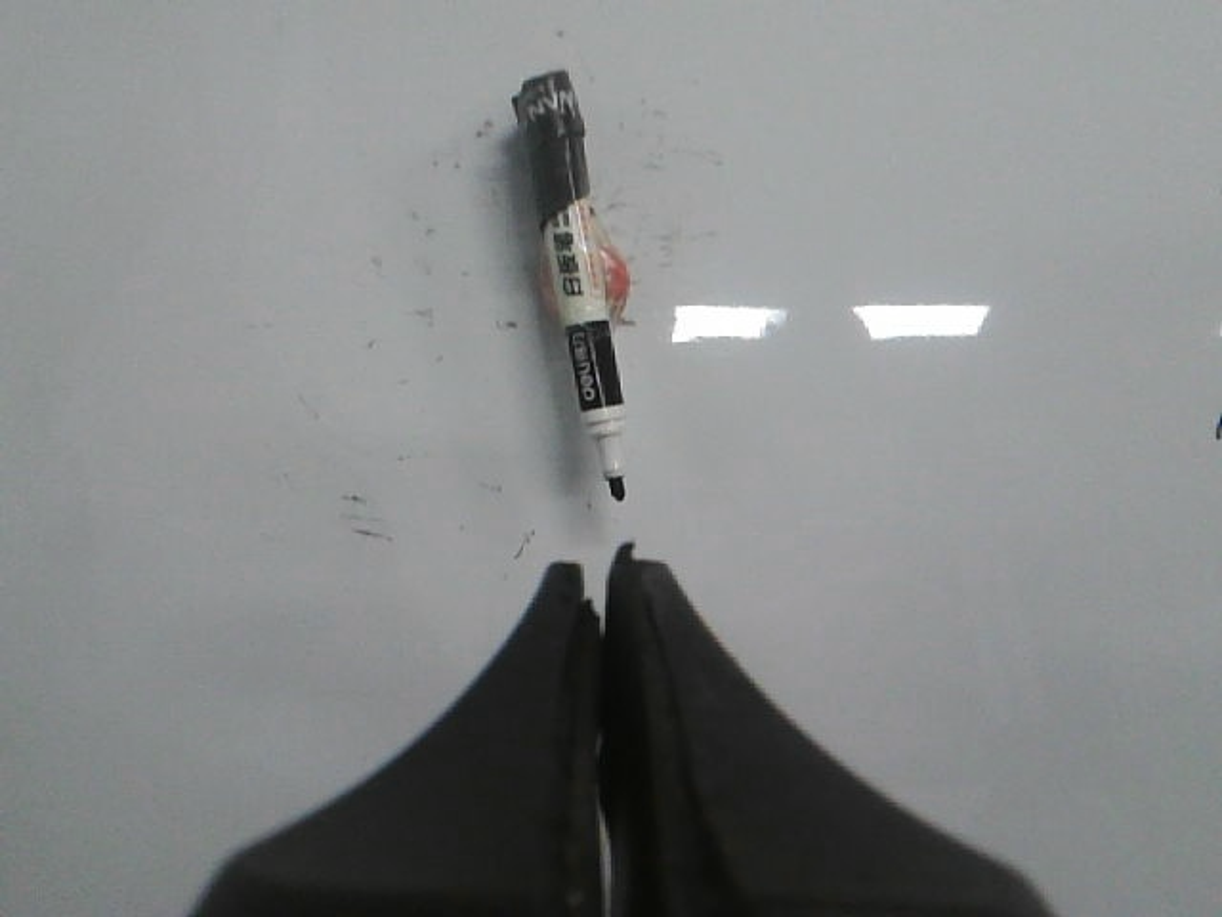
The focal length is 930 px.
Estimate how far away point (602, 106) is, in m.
0.317
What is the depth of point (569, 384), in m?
0.318
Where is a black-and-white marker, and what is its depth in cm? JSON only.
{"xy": [581, 281], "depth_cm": 29.1}
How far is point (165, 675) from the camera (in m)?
0.322
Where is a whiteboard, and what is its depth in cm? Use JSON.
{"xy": [955, 574], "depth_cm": 32.0}
